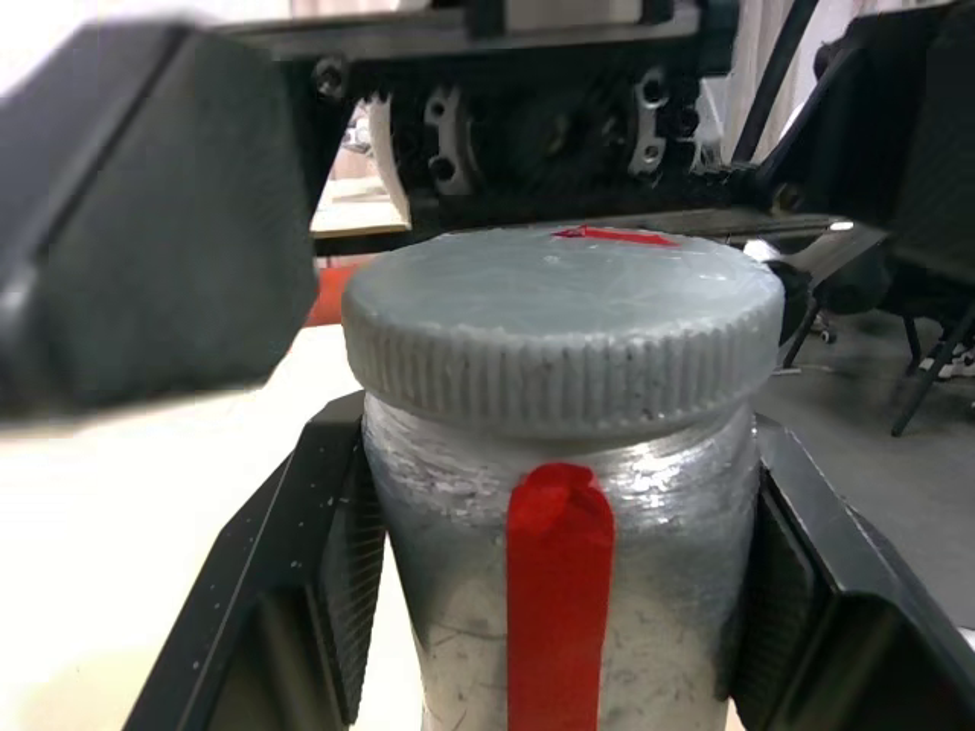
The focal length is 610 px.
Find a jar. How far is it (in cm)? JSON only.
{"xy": [558, 611], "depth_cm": 6.1}
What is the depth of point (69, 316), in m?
0.05
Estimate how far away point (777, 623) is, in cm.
6.4
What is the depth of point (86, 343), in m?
0.05
